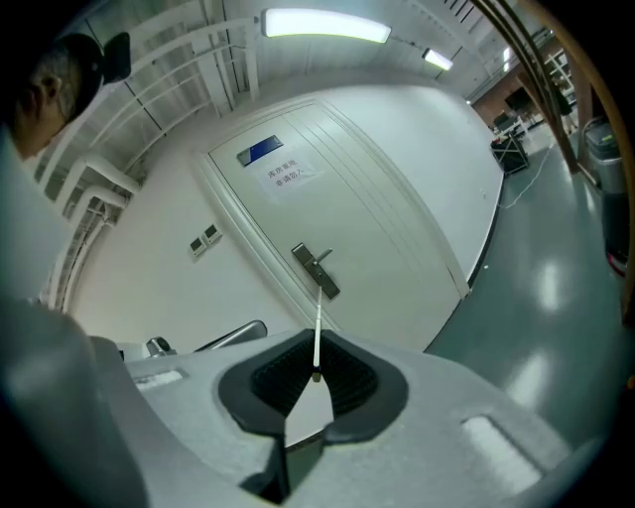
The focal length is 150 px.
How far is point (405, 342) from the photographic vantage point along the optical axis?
0.804m

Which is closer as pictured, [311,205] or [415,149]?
[311,205]

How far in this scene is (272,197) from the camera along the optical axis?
758mm

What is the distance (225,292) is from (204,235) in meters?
0.316

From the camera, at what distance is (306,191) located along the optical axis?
789 mm

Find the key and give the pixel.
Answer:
(317, 323)

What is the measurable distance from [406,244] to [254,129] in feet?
4.047

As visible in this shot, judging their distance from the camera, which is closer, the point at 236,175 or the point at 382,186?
the point at 236,175

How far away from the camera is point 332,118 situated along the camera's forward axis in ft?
2.841

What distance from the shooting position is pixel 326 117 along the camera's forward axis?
2.821ft

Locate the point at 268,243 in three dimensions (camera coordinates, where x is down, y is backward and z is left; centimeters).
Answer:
(-5.2, -73.5, 25.6)

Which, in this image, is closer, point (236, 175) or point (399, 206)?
point (236, 175)

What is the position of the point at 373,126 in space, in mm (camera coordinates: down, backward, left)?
(-993, -924, -424)

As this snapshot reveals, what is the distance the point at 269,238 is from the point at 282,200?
8.45 inches

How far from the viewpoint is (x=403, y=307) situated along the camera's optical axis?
820 millimetres

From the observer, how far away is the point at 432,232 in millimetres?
899

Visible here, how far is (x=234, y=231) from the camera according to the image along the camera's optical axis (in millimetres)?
702

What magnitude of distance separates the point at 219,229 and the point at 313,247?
1.637 feet
